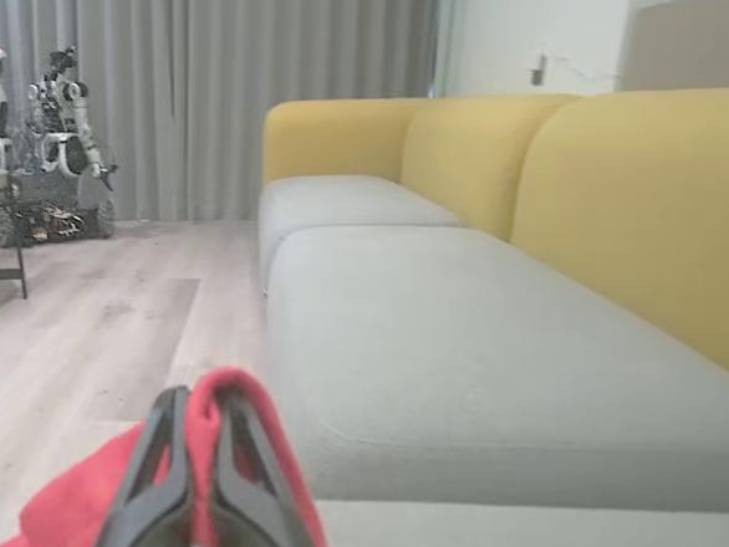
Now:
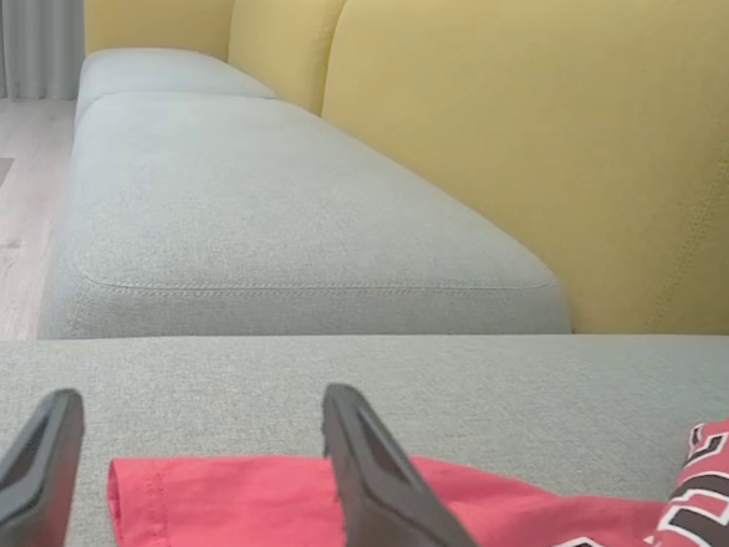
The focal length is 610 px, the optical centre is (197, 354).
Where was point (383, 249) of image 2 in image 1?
[621, 408]
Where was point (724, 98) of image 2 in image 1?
out of view
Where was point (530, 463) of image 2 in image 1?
out of view
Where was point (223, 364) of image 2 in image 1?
[501, 544]
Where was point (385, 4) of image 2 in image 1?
[582, 141]
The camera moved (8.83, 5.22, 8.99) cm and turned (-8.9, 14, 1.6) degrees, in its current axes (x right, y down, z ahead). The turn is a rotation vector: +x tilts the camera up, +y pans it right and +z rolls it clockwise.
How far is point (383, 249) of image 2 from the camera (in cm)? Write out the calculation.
Same point in image 1: (621, 408)
Lens distortion: too large to triangulate
Depth by eye: about 63.6 cm
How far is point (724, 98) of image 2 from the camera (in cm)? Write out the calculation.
Same point in image 1: out of view, so can't triangulate
Depth by eye: about 53.5 cm
